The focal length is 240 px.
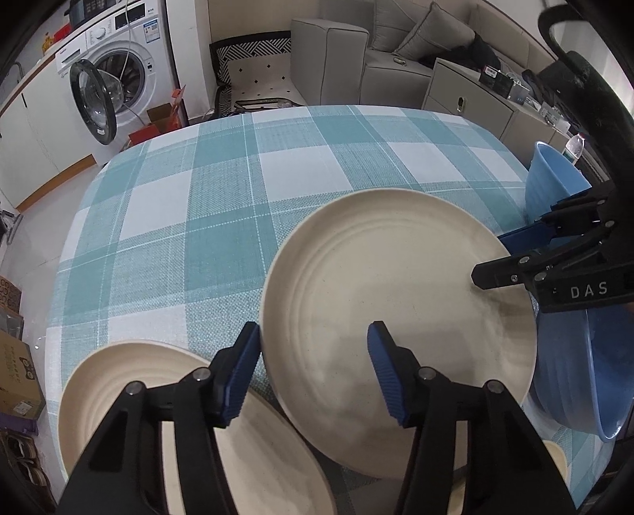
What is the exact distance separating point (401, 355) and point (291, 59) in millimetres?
1756

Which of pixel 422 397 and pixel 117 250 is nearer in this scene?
pixel 422 397

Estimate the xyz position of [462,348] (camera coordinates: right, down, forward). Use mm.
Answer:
(101, 58, 138)

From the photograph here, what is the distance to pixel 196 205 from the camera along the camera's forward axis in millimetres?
193

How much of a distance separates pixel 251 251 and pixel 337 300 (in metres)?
0.071

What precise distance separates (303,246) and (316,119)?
0.212 metres

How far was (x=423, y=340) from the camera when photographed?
14.1 centimetres

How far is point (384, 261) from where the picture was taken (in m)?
0.168

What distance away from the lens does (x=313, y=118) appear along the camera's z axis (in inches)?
10.83

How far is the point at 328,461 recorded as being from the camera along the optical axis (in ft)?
0.349

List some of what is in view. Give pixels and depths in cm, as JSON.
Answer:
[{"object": "teal-and-white checked tablecloth", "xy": [222, 206], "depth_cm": 19.3}]

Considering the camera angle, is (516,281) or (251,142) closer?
(516,281)

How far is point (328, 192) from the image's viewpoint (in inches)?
8.13

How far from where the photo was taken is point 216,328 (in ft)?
0.470

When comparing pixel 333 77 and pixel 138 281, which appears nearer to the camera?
pixel 138 281

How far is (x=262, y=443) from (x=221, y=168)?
0.770 ft

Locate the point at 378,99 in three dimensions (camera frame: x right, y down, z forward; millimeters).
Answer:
(296, -773, 925)

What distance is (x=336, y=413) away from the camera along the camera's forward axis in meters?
0.114
